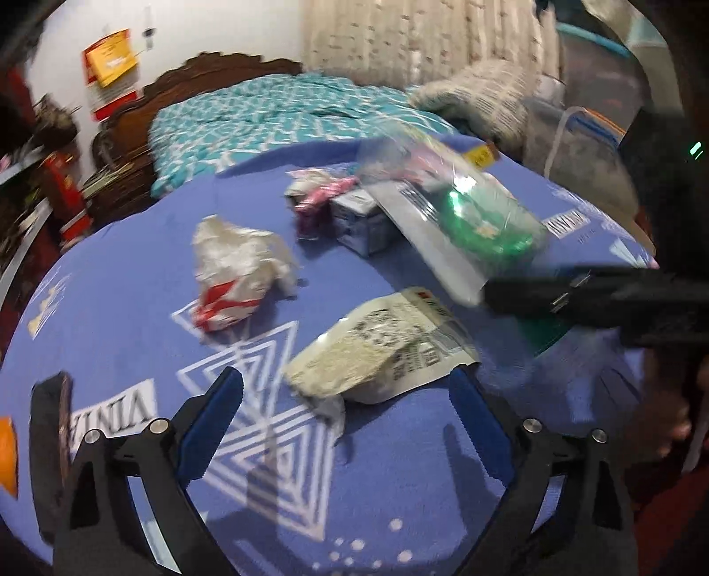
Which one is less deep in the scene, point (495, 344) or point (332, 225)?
Point (495, 344)
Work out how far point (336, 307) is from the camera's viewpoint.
20.4 cm
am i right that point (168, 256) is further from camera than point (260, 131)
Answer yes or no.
No
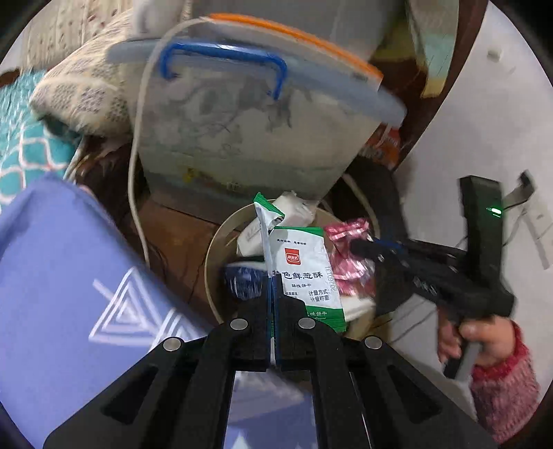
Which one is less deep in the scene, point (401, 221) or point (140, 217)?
Point (140, 217)
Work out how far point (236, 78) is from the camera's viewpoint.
20.5 cm
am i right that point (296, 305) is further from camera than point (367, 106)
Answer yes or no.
No
